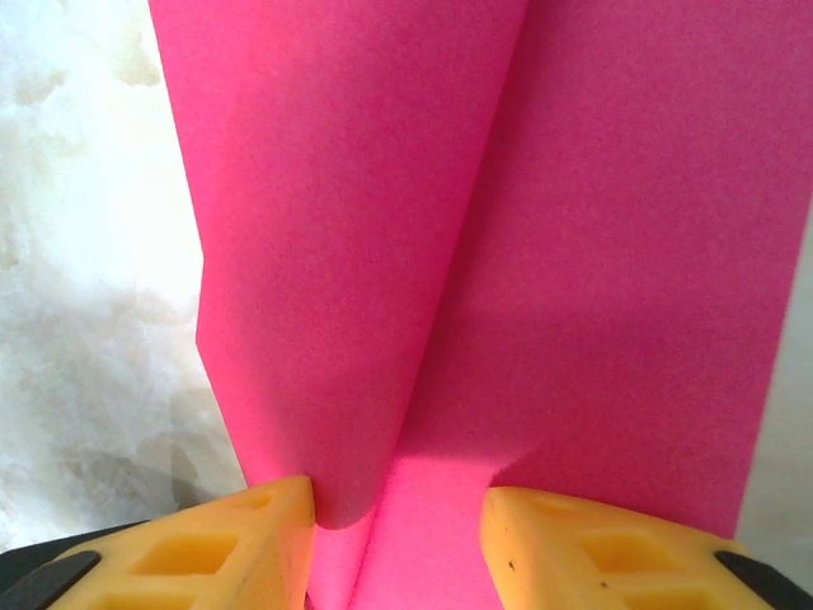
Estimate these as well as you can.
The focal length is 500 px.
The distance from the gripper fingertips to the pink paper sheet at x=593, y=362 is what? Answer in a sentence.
From the fingertips, the distance to the pink paper sheet at x=593, y=362 comes to 4.4 centimetres.
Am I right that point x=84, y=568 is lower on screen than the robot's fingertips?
Yes.
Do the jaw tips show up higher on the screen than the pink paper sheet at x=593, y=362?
No.
